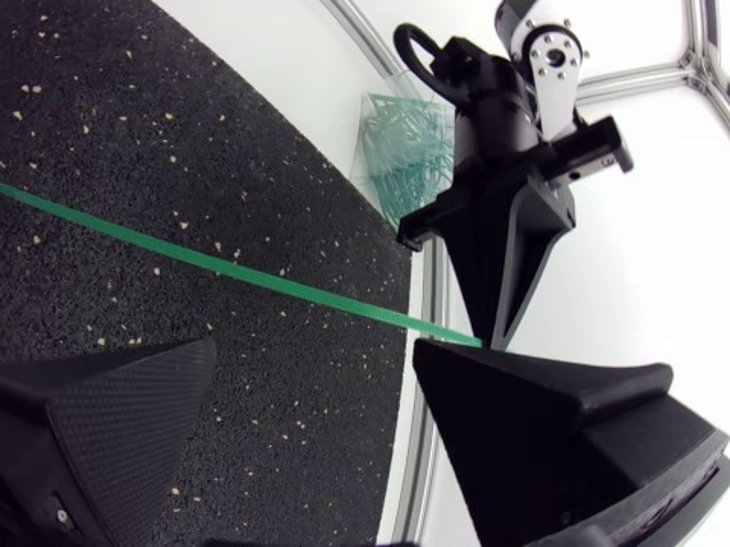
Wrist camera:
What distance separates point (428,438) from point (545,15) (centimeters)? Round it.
They're about 52 cm apart.
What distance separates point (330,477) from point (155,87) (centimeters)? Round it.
They're about 39 cm apart.
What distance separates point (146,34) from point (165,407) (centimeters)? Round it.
They're about 28 cm apart.
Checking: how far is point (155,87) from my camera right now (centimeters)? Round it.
That's 20 cm.
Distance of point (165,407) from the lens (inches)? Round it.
Maybe 3 in.
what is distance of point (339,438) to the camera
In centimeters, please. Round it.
33 cm or so.
